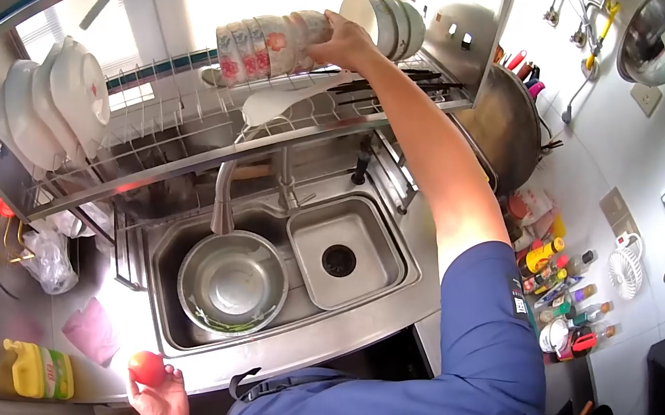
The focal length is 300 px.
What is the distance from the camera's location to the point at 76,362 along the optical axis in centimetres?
51.5

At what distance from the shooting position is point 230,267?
917mm

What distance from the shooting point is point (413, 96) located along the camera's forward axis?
1.134ft

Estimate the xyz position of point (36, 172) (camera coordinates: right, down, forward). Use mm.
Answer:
(-418, -45, 267)

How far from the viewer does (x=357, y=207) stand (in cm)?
100.1

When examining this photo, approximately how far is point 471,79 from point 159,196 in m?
0.72

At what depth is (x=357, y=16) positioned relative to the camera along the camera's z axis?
516 mm

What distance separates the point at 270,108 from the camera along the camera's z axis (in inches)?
17.40

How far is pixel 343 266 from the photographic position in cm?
94.1

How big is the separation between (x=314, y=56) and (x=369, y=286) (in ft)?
2.31

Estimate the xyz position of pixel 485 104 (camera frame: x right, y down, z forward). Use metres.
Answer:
(0.441, -0.276, 0.725)

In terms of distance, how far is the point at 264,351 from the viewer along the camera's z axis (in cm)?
64.7

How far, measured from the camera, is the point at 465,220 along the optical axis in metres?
0.31

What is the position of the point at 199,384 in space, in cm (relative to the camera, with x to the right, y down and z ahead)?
(-29.9, 43.9, 58.2)

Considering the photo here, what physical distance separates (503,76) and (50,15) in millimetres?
1041
